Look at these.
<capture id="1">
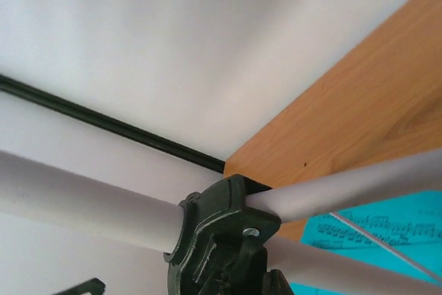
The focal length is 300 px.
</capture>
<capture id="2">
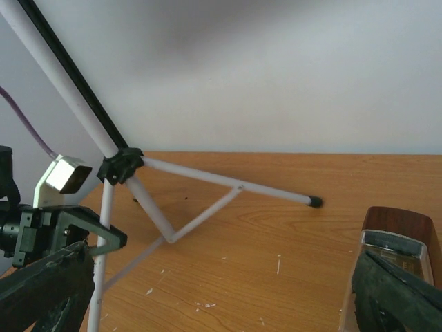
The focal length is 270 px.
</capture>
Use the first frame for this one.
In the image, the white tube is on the left.
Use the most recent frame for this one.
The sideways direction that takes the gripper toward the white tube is left.
